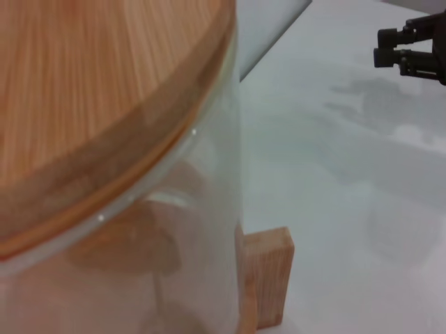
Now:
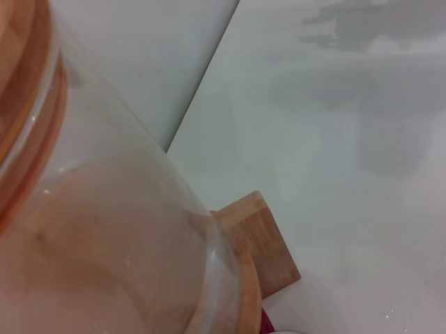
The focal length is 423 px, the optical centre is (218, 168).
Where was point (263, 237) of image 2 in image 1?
[273, 275]
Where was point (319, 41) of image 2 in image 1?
[344, 108]
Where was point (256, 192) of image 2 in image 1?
[285, 228]
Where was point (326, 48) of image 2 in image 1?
[349, 117]
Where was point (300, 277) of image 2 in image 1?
[280, 323]
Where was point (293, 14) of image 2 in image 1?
[325, 77]
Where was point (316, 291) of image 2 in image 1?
out of view
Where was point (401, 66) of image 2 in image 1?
[414, 155]
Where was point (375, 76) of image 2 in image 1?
[389, 156]
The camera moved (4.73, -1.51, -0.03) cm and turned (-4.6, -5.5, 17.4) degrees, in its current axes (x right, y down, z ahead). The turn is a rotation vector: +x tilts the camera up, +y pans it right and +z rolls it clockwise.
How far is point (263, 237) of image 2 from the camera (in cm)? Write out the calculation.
Same point in image 1: (273, 275)
Lens distortion: small
With the camera's turn undone = (273, 275) rotated by (4.6, 5.5, -17.4) degrees = (338, 214)
Disparity in x = 338 - 263 = 75 px
Pixels from centre = 338 - 218 = 120 px
Depth = (focal length × move right - pixels from centre × move ahead) / disparity = (423 × 4.73 - 120 × (-0.03)) / 75 = (2000.79 - (-3.6)) / 75 = 2004.39 / 75 = 26.7 cm
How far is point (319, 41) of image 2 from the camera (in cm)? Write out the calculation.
Same point in image 1: (344, 108)
Lens distortion: small
With the camera's turn undone = (344, 108) rotated by (4.6, 5.5, -17.4) degrees = (361, 28)
Disparity in x = 361 - 319 = 42 px
Pixels from centre = 361 - 218 = 143 px
Depth = (focal length × move right - pixels from centre × move ahead) / disparity = (423 × 4.73 - 143 × (-0.03)) / 42 = (2000.79 - (-4.29)) / 42 = 2005.08 / 42 = 47.7 cm
